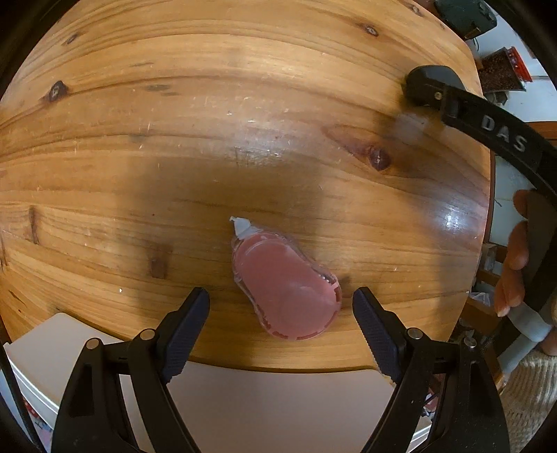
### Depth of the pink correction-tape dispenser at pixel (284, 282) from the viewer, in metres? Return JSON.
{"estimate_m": 0.102}

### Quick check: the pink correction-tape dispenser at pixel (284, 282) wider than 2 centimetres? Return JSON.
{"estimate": true}

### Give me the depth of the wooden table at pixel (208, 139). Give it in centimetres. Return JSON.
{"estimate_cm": 9.8}

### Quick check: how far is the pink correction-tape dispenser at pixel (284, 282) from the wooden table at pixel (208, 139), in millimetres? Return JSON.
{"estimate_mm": 82}

